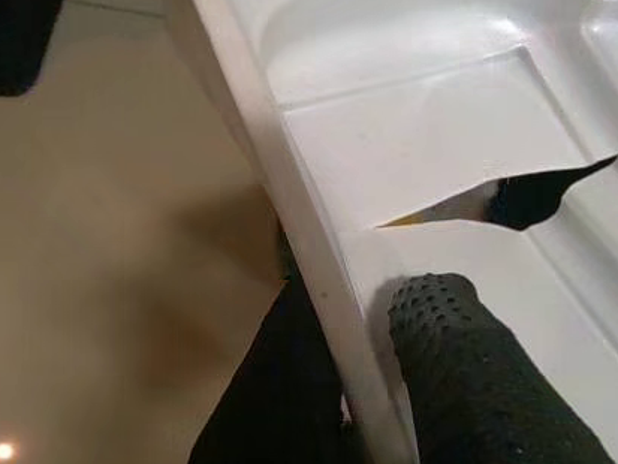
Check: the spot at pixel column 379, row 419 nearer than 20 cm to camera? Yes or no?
yes

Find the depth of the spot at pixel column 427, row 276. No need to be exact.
8 cm

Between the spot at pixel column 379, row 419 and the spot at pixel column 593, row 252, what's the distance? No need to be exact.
9 cm

